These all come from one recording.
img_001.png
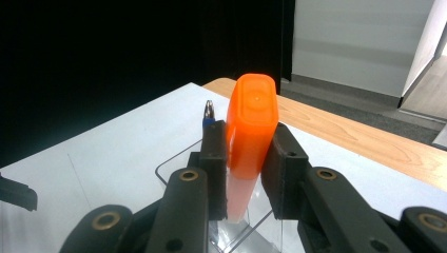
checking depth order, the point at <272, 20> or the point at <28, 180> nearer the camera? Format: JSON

{"result": "point at <28, 180>"}

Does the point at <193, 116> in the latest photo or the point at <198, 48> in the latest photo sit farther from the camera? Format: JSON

{"result": "point at <198, 48> in the latest photo"}

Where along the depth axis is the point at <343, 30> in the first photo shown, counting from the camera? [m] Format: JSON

{"result_m": 1.40}

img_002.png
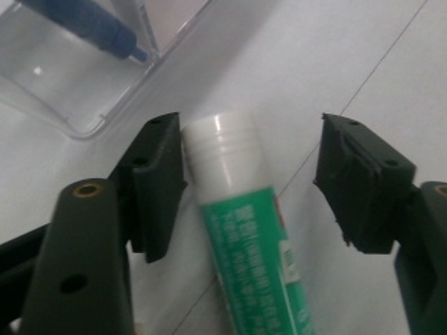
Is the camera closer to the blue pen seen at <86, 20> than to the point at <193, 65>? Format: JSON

{"result": true}

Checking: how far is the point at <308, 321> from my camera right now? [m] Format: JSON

{"result_m": 0.09}

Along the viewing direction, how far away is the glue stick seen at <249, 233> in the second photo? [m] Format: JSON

{"result_m": 0.09}

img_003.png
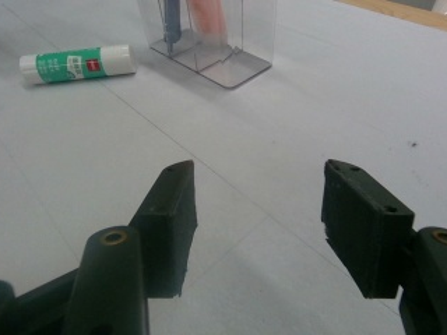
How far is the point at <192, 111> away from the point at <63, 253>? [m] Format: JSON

{"result_m": 0.13}

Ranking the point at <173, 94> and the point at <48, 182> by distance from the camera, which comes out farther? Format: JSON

{"result": "point at <173, 94>"}

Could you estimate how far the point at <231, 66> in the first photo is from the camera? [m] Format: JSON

{"result_m": 1.46}

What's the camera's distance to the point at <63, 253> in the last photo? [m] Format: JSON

{"result_m": 0.17}

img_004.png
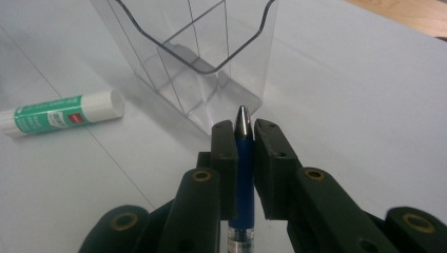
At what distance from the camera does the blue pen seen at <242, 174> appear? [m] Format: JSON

{"result_m": 0.09}

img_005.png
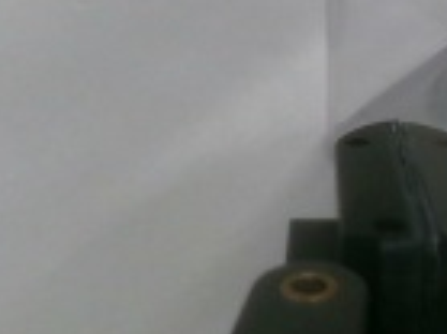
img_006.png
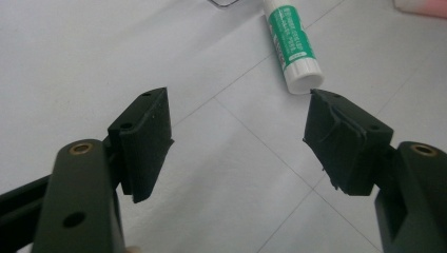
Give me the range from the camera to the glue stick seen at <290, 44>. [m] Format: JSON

{"result_m": 0.17}

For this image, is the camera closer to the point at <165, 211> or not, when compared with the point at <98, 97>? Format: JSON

{"result": true}

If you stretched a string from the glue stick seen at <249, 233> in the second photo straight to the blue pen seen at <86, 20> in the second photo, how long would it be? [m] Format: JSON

{"result_m": 0.08}

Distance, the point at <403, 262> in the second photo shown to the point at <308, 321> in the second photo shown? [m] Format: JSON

{"result_m": 0.04}

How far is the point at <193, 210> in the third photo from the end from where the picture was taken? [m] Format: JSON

{"result_m": 0.06}

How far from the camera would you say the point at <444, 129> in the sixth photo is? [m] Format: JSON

{"result_m": 0.16}

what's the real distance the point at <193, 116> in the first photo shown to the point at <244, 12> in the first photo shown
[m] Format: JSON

{"result_m": 0.99}

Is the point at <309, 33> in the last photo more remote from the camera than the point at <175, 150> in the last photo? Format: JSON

{"result": true}

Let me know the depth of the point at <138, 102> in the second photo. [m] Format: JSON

{"result_m": 0.12}

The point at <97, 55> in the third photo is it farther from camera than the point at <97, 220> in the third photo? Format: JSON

{"result": true}

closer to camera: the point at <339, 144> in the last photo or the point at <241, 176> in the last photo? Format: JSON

{"result": "point at <339, 144> in the last photo"}

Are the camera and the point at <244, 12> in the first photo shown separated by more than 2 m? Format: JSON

{"result": false}

